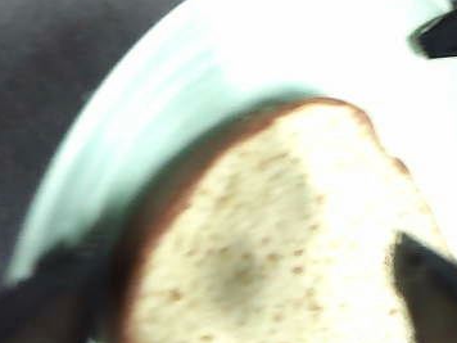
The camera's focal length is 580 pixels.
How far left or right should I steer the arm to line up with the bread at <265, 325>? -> right: 0.3 centimeters
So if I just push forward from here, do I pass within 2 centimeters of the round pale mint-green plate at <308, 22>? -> no
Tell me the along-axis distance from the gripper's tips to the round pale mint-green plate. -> roughly 3.9 centimeters
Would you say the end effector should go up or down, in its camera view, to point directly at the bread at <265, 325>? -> down
